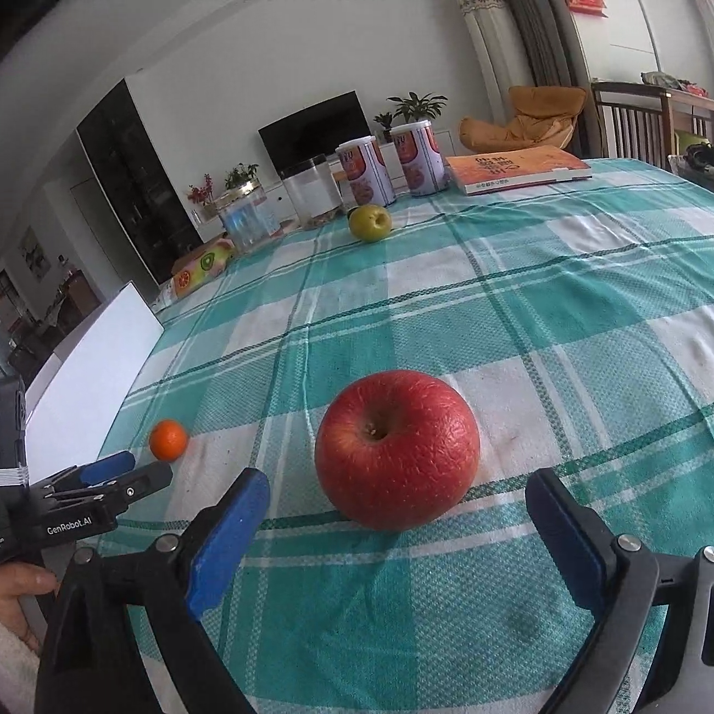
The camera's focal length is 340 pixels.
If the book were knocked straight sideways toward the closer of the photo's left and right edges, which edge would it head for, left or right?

Right.

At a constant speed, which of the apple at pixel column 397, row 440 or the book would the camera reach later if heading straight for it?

The book.

